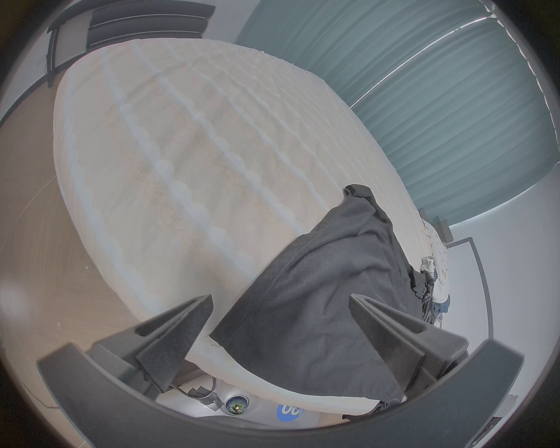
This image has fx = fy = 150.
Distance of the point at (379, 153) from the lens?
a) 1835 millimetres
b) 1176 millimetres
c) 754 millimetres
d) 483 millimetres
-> c
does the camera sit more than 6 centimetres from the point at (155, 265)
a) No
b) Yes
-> b
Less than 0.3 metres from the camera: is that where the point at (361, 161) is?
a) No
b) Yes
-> a
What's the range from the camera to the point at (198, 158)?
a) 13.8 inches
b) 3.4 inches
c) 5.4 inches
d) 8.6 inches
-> c
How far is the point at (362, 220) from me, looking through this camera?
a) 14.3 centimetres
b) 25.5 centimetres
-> b
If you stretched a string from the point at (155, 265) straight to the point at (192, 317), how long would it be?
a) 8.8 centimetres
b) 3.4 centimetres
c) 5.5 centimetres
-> c
